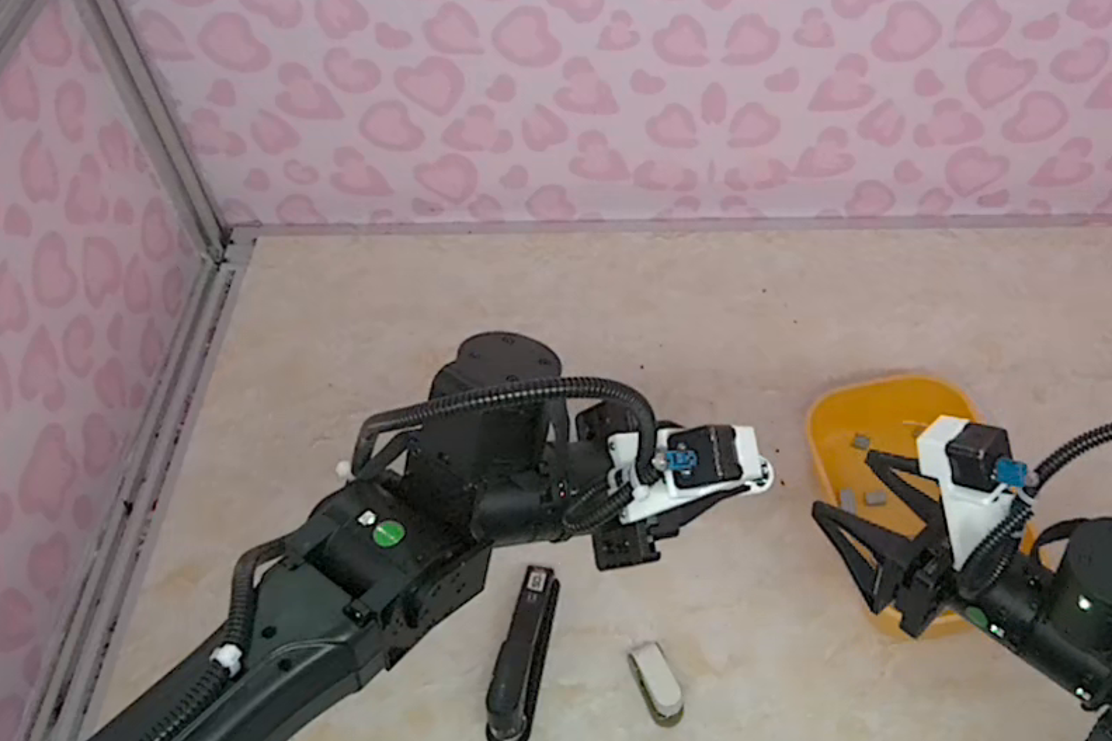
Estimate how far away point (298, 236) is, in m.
1.241
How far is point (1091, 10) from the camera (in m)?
1.063
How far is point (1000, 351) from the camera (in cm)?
112.2
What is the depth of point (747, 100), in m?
1.143
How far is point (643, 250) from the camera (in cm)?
121.7
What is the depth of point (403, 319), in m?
1.163
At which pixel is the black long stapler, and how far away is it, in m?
(521, 654), 0.868 m
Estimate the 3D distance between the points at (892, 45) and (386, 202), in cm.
60.5
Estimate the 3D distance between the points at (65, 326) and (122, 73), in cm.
26.5
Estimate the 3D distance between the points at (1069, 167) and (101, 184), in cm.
104.4
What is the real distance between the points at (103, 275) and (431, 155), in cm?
36.0
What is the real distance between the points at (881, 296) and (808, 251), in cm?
10.1
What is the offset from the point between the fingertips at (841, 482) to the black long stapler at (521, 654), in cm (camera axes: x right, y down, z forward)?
-24.2, 16.3, 13.2
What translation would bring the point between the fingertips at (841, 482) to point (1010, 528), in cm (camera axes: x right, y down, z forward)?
7.6, 0.7, -12.5
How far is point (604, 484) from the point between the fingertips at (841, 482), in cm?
20.0
